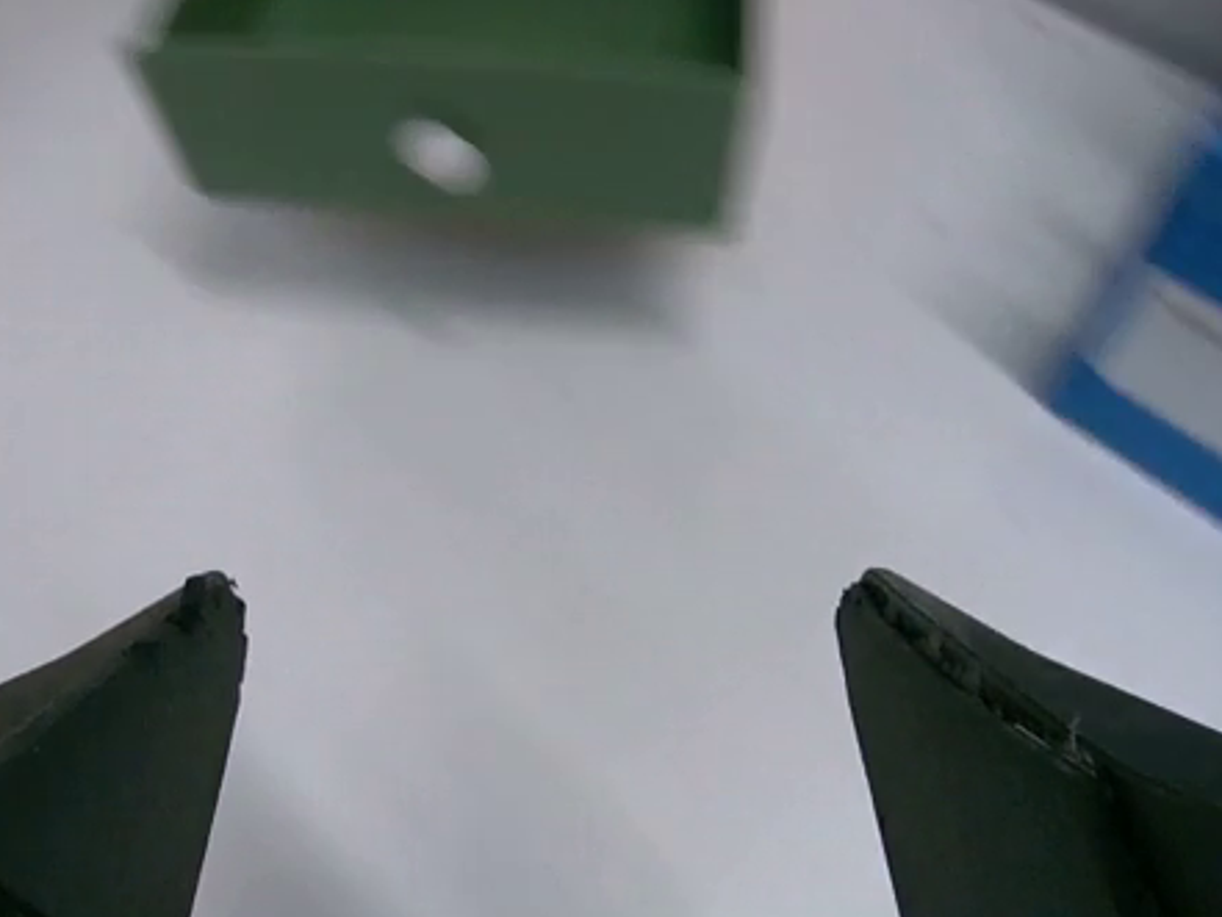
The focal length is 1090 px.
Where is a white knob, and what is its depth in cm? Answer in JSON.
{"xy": [425, 142], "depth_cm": 32.0}
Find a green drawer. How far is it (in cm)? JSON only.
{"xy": [464, 1], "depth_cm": 39.8}
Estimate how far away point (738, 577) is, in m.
0.359
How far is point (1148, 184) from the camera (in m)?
0.459
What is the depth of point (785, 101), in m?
0.492
